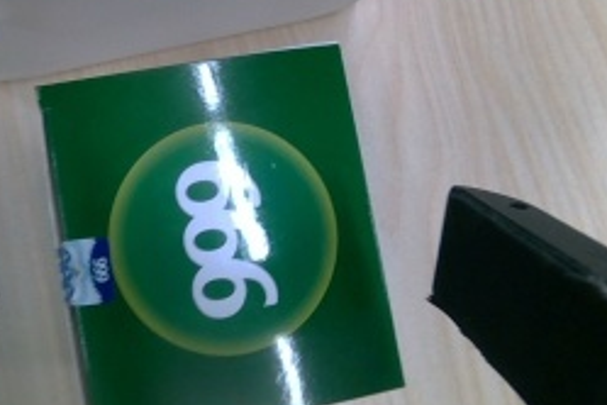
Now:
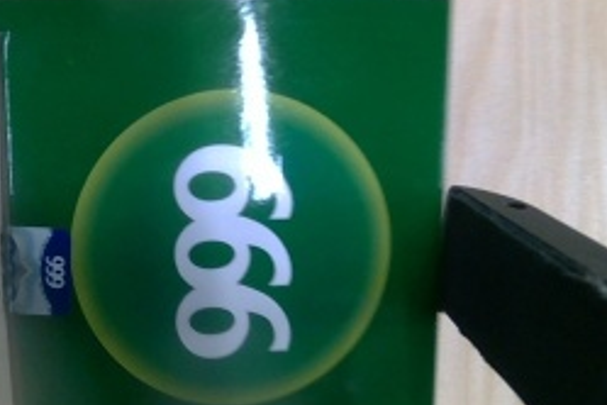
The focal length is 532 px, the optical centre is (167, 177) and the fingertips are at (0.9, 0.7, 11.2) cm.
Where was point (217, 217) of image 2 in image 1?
[209, 212]
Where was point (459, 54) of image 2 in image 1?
[375, 90]
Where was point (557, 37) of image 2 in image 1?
[450, 70]
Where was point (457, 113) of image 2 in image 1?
[387, 137]
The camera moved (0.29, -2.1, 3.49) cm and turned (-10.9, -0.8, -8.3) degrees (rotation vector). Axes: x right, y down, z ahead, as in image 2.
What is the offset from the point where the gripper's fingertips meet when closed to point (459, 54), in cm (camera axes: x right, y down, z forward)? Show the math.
In image 1: (375, 90)
Lens distortion: small
With the camera's turn undone = (375, 90) rotated by (10.9, 0.8, 8.3) degrees = (412, 15)
Parallax in x = 412 − 459 = -47 px
Pixels from centre = 412 − 167 = 245 px
Depth = (focal length × move right − pixels from centre × move ahead) / parallax = (532 × 0.29 − 245 × 3.49) / (-47) = (154.28 − 855.05) / (-47) = -700.77 / (-47) = 14.9 cm
Right of the camera = (x − centre x) × depth / focal length = (459 − 167) × 14.9 / 532 = 8.2 cm
Down from the camera = (y − centre y) × depth / focal length = (54 − 177) × 14.9 / 532 = -3.4 cm
From the fingertips = (right, down, depth) − fingertips = (8.2, -3.4, 14.9) − (0.9, 0.7, 11.2) = (7.3, -4.1, 3.7) cm
Would closing now pinch that exact spot? no
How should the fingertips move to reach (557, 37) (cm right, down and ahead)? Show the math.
In image 1: (450, 70)
Lens distortion: small
With the camera's turn undone = (450, 70) rotated by (10.9, 0.8, 8.3) degrees = (495, 5)
Parallax in x = 495 − 557 = -62 px
Pixels from centre = 495 − 167 = 328 px
Depth = (focal length × move right − pixels from centre × move ahead) / parallax = (532 × 0.29 − 328 × 3.49) / (-62) = (154.28 − 1144.72) / (-62) = -990.44 / (-62) = 16.0 cm
Right of the camera = (x − centre x) × depth / focal length = (557 − 167) × 16.0 / 532 = 11.7 cm
Down from the camera = (y − centre y) × depth / focal length = (37 − 177) × 16.0 / 532 = -4.2 cm
From the fingertips = (right, down, depth) − fingertips = (11.7, -4.2, 16.0) − (0.9, 0.7, 11.2) = (10.8, -4.9, 4.8) cm
Would closing now pinch that exact spot? no
